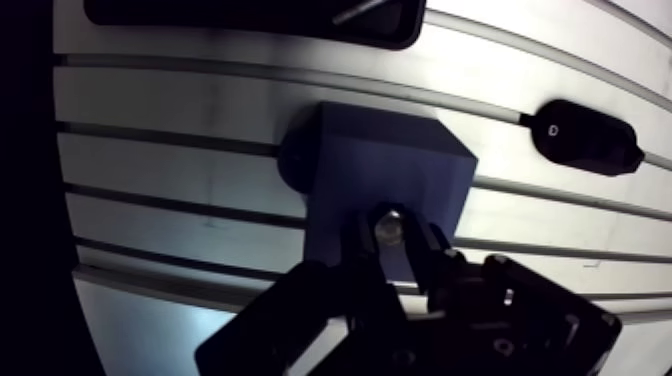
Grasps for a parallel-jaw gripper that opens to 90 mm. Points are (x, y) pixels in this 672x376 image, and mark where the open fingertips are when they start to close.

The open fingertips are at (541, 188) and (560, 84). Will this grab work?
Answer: No

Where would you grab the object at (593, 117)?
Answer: [[590, 193], [616, 99]]

